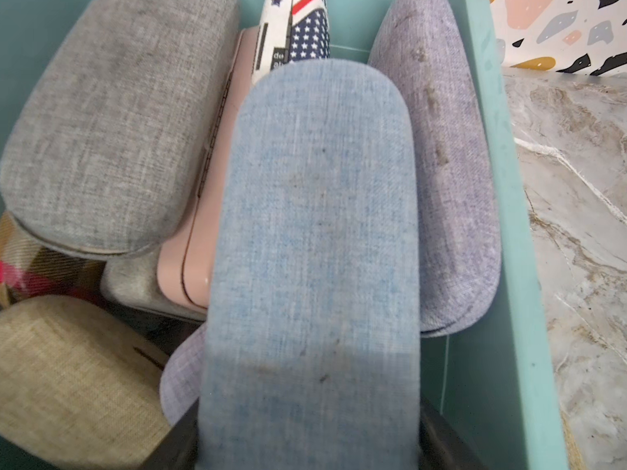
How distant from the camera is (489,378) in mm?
91

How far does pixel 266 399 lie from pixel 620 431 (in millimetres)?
354

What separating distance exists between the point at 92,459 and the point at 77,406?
29 millimetres

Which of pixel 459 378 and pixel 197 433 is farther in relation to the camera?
pixel 459 378

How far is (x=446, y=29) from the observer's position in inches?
4.77

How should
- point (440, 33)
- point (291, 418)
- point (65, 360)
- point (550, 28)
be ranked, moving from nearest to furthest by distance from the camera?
point (291, 418) → point (65, 360) → point (440, 33) → point (550, 28)

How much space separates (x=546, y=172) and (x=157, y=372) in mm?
422

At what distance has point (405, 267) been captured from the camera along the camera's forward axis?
0.07m

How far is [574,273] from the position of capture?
29.2cm

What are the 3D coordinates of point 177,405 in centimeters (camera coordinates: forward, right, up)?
(9.3, -4.8, -5.6)

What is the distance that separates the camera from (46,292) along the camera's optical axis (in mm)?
113

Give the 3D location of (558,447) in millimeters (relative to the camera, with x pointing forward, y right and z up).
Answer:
(77, 68, -55)

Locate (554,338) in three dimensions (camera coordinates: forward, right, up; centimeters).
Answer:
(26.7, 22.9, -9.2)

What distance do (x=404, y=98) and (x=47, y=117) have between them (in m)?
0.13

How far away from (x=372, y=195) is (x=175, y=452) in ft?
0.26

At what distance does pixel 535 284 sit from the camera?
3.67 inches

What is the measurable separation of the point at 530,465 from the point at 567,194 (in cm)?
35.5

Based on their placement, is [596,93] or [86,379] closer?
[86,379]

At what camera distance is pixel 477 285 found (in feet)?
0.27

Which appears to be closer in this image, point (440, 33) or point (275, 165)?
point (275, 165)

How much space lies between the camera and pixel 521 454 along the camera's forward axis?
77 mm

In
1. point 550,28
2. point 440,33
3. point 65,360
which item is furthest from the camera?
point 550,28

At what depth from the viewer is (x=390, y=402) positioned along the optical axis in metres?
0.07
